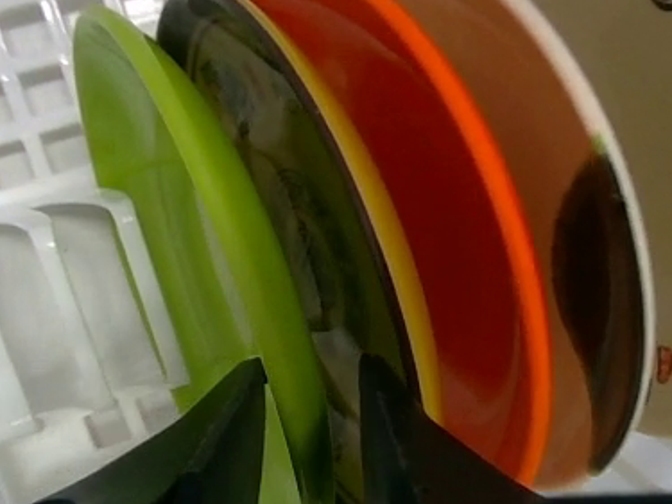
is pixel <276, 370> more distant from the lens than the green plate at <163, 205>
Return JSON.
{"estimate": false}

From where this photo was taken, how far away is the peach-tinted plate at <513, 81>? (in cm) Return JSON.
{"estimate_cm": 13.7}

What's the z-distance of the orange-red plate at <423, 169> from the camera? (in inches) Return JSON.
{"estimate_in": 5.3}

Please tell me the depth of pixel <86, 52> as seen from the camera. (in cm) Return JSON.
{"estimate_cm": 18.1}

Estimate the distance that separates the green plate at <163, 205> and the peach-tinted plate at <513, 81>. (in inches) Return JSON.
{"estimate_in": 4.2}

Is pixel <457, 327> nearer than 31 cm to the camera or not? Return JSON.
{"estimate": true}

